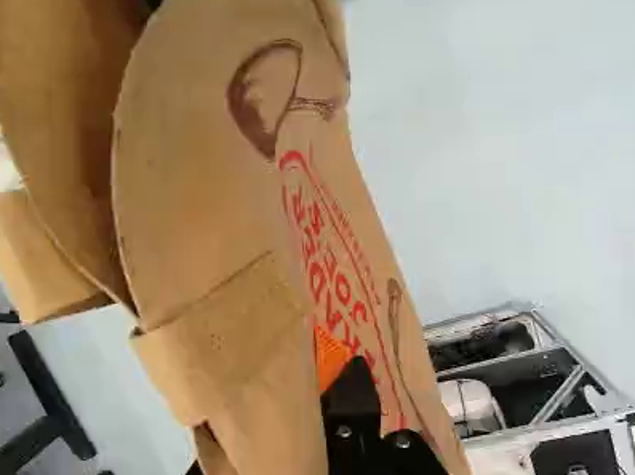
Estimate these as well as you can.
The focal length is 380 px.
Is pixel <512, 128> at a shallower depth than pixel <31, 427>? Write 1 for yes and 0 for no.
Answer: 1
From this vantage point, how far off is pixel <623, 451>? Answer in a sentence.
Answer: The distance between the lens and pixel <623, 451> is 63.2 cm.
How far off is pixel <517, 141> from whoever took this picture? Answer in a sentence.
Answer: Along the camera's viewing axis, pixel <517, 141> is 106.2 cm out.
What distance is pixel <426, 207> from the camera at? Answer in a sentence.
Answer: Judging by eye, pixel <426, 207> is 113.1 cm from the camera.
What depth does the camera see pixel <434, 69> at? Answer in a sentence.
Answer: The distance between the lens and pixel <434, 69> is 106.7 cm.
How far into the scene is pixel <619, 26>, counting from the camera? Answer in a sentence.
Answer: Relative to the camera, pixel <619, 26> sits at a depth of 97.8 cm.
